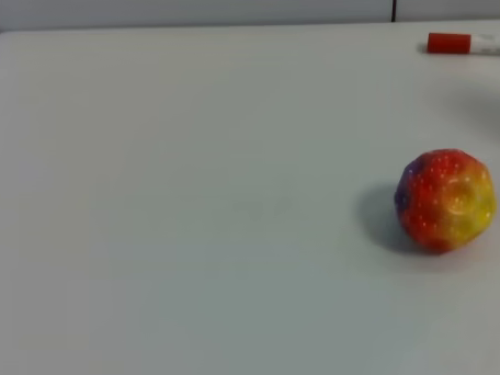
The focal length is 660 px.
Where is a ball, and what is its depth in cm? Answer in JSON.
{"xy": [444, 201], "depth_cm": 42.7}
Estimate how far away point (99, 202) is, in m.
0.508
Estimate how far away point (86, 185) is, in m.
0.522
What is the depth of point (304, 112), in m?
0.576
